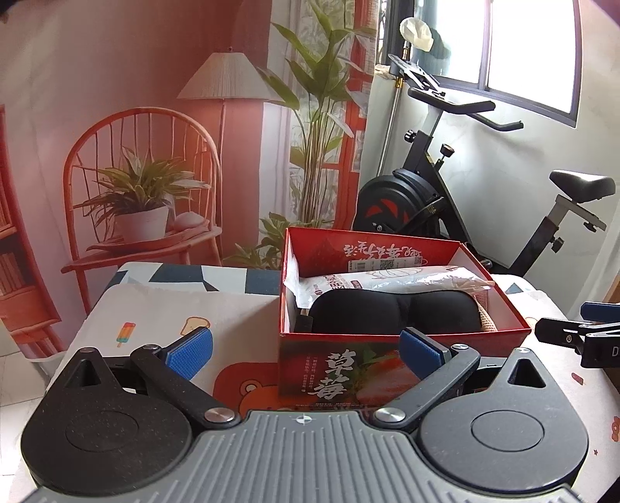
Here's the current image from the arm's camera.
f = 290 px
Taking depth into account, what's the distance between point (340, 484) and point (480, 169)? I need it in cm. -> About 136.4 cm apart.
Of point (69, 370) and point (340, 484), which has the smaller depth? -> Looks like point (340, 484).
Which object, point (425, 259) or point (470, 363), has more distance to the camera? -> Point (425, 259) is deeper.
How far into the scene is point (454, 341), counting from the camera? I need it in cm. -> 26.2 cm from the camera.
